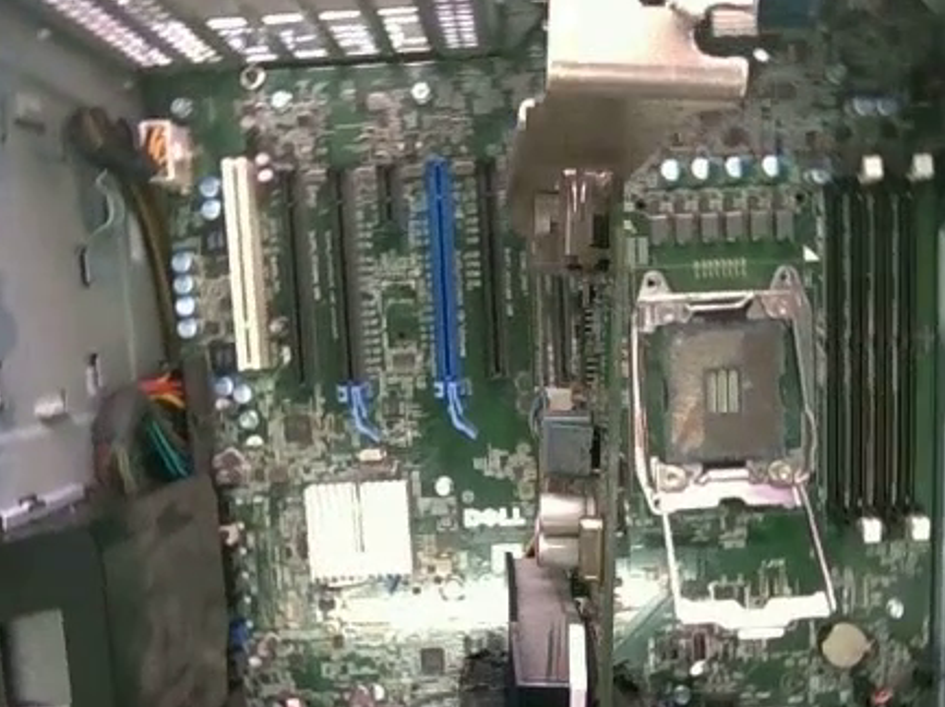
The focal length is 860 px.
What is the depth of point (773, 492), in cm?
36.2
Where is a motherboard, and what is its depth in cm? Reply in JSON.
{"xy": [361, 291], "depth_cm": 36.2}
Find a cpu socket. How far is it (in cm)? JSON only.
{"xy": [719, 358], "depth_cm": 36.1}
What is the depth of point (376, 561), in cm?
36.7
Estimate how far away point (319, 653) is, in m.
0.381
